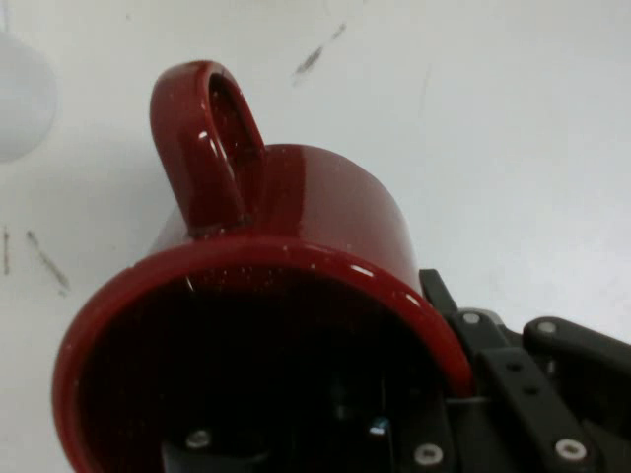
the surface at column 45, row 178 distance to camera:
363 millimeters
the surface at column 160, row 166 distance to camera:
360 millimeters
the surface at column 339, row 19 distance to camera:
356 millimeters
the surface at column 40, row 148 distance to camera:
364 millimeters
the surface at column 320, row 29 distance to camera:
356 millimeters
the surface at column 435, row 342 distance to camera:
123 millimeters
